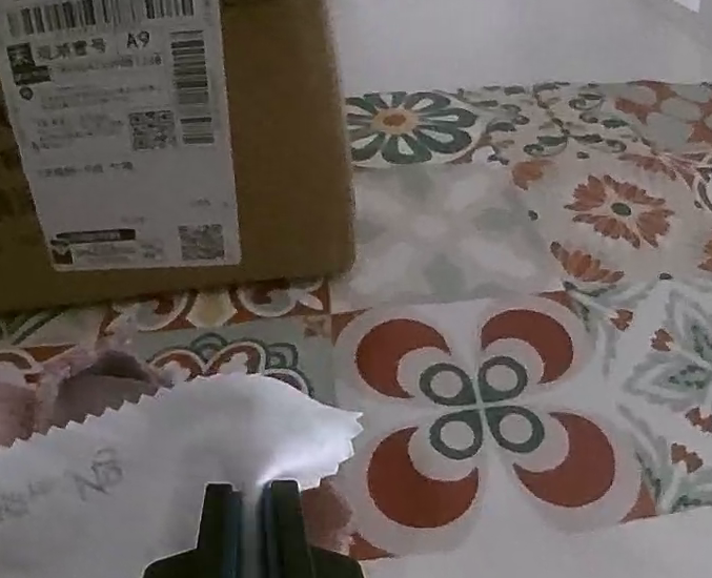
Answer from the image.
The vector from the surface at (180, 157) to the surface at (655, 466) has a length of 7.2 inches.
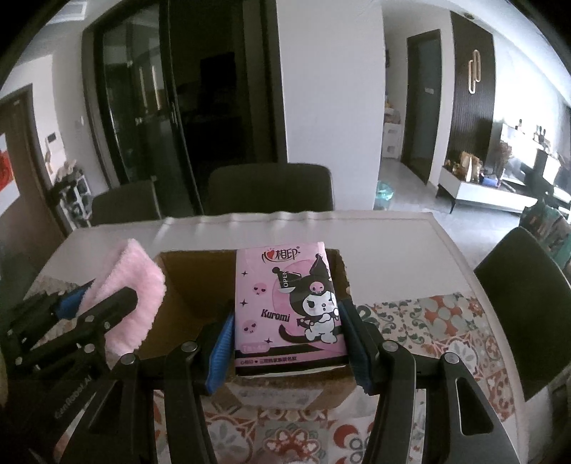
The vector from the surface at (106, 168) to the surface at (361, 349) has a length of 82.4 inches.
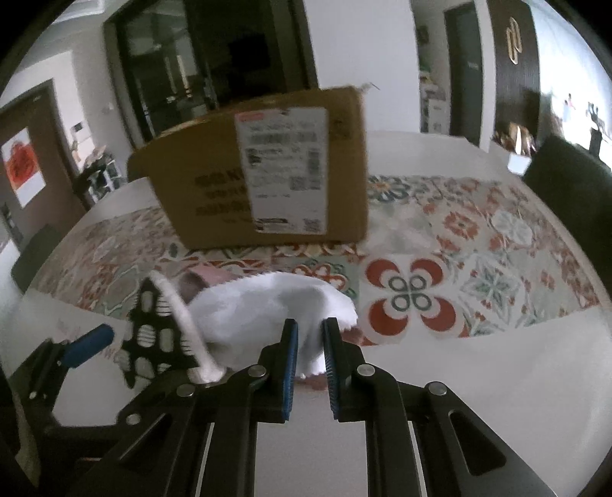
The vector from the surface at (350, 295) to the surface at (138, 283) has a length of 10.8 inches.
